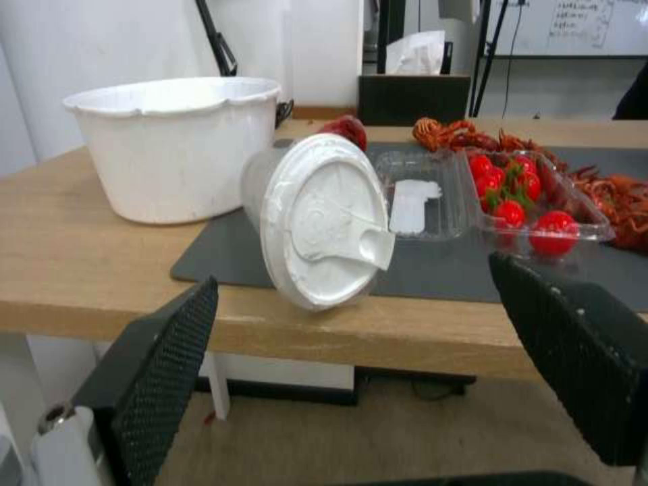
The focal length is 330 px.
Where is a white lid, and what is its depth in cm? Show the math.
Location: (327, 241)
Edge pixels: (261, 241), (384, 200)
Apparent size = √((384 − 261)² + (241 − 200)²) = 130 px
Real size ≈ 8.2 cm
Depth = focal length × real size ÷ apparent size = 330 × 8.2 ÷ 130 = 20.8 cm
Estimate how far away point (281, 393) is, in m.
1.18
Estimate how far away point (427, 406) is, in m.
1.14
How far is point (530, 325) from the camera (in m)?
0.09
